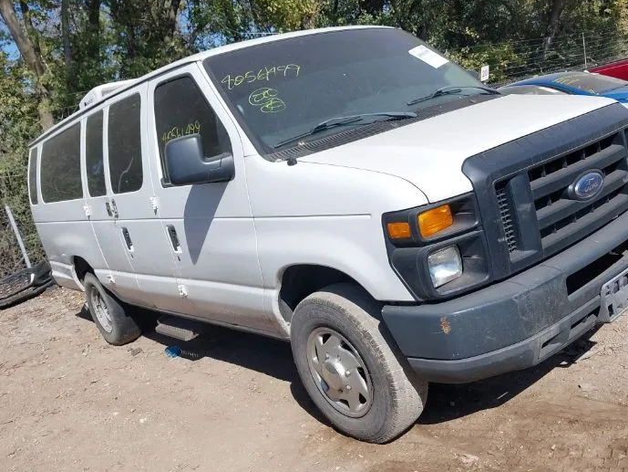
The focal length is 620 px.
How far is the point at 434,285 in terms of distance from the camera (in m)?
2.71

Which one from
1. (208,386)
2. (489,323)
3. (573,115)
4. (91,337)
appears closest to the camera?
(489,323)

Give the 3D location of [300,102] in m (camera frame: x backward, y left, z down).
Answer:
(-3.59, 0.08, -0.77)

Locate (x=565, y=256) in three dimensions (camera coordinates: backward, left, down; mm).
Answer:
(-2937, -1212, 101)

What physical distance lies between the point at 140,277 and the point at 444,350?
9.69ft

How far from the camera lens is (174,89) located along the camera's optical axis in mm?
4061

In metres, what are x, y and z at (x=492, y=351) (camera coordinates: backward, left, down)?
(-2.72, -0.79, 0.51)

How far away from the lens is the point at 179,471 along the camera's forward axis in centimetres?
366

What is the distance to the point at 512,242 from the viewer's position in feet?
9.21

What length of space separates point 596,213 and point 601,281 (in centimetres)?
40

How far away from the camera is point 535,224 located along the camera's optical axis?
2832 millimetres

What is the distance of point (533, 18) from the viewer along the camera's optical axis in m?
22.8

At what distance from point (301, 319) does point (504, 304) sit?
115 cm

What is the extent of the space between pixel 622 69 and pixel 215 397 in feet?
36.4

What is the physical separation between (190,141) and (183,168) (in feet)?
0.50

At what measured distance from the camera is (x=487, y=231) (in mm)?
2707

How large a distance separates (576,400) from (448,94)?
1953 mm

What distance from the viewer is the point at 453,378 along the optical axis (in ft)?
9.24

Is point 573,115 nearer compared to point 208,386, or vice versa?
point 573,115

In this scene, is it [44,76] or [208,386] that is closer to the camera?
[208,386]

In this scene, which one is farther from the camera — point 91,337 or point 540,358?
point 91,337

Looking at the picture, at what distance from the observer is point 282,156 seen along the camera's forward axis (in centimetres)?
332

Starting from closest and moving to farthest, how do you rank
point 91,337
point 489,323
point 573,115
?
1. point 489,323
2. point 573,115
3. point 91,337
